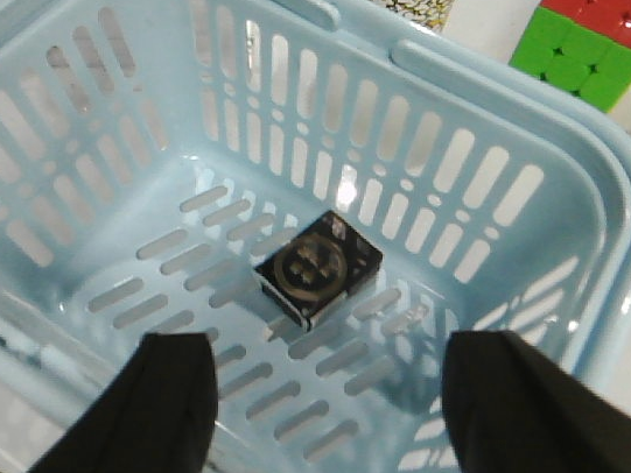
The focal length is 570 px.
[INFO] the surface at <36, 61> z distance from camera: 29.2 cm
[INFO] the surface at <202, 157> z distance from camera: 44.8 cm
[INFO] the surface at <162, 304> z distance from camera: 39.6 cm
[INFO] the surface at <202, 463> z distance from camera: 10.5 cm
